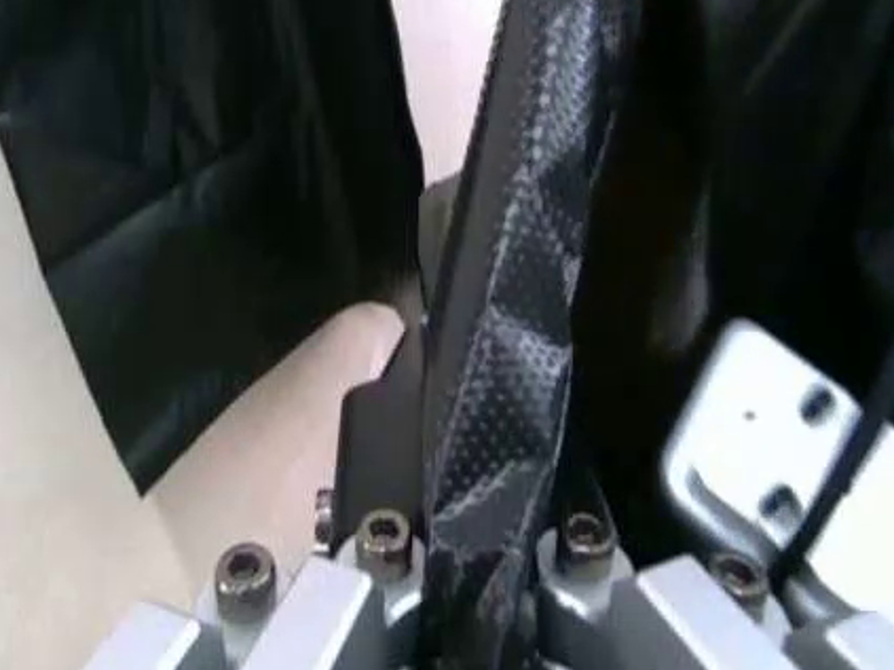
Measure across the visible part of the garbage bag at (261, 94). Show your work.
Real size: about 20.3 cm
Opposite edges: (14, 178), (396, 49)
Apparent size = sqrt((396 - 14)^2 + (178 - 49)^2) = 403 px
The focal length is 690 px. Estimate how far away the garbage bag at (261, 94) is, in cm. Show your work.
Distance from the camera = focal length * real size / apparent size = 690 * 20.3 / 403 = 34.8 cm
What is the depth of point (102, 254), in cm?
38.2
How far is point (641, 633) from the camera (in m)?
0.078
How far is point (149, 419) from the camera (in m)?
0.417
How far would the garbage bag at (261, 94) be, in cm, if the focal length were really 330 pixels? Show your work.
Distance from the camera = focal length * real size / apparent size = 330 * 20.3 / 403 = 16.6 cm
